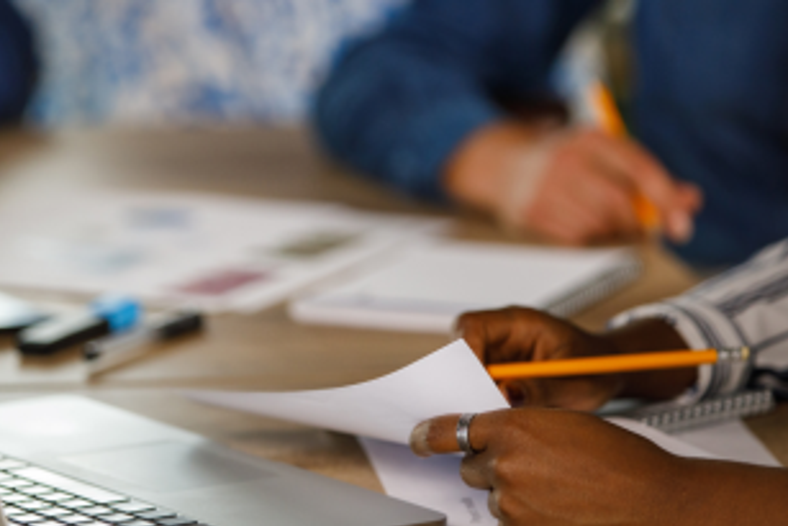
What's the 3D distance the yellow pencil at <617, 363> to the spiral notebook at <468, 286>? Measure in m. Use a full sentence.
The straight-line distance between the yellow pencil at <617, 363> and the spiral notebook at <468, 286> is 0.309 m.
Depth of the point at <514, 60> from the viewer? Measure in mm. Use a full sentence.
The z-distance from the camera to the point at <514, 60> is 1730 mm.
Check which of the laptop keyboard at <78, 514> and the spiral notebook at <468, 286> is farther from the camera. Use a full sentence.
Comparing the laptop keyboard at <78, 514> with the spiral notebook at <468, 286>, the object at greater depth is the spiral notebook.
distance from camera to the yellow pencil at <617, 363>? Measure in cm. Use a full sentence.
Seen from the camera, the yellow pencil at <617, 363> lies at a depth of 94.0 cm.
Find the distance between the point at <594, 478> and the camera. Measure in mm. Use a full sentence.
The point at <594, 478> lies at roughly 831 mm from the camera.
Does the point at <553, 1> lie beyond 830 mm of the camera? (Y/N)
Y
